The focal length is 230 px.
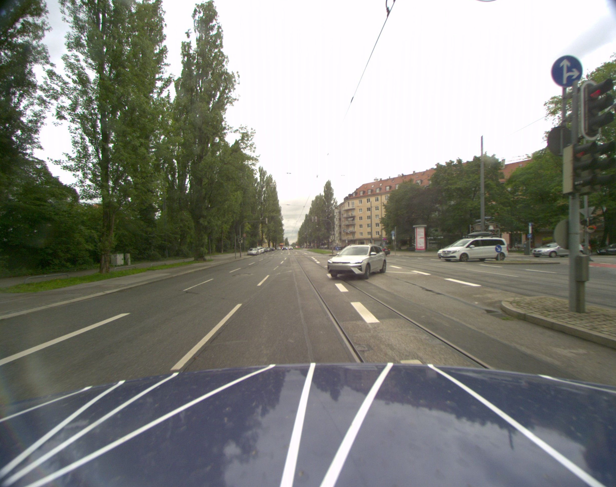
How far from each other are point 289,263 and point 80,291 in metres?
13.2

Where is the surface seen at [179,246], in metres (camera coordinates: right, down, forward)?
(-17.98, 0.46, 32.59)

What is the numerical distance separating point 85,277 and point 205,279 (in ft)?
25.3

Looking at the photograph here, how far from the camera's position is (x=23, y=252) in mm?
14489

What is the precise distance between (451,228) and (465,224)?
108 inches

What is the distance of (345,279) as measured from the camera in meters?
10.4

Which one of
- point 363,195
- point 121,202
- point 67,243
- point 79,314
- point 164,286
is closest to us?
point 79,314

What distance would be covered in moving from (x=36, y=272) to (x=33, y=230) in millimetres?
2836

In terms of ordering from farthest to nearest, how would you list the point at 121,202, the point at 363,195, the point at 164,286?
1. the point at 363,195
2. the point at 121,202
3. the point at 164,286

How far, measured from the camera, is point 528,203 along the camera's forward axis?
34932 mm

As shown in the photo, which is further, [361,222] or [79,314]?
[361,222]

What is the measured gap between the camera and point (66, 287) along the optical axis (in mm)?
10957

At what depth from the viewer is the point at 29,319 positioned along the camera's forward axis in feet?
21.1

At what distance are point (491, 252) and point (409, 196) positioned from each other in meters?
26.1

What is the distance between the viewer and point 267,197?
6044 cm

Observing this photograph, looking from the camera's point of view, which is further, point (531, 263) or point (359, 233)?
point (359, 233)

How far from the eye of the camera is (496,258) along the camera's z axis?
17.8 metres

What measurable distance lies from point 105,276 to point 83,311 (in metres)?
8.08

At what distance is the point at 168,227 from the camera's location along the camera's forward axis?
30316 mm

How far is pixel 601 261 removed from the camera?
1524 centimetres

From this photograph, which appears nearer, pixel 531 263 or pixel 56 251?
pixel 531 263

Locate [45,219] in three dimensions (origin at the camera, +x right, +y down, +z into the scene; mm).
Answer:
(-15729, -1417, 14177)

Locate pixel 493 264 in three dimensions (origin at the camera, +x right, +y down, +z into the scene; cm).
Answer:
(1250, 146, 1505)
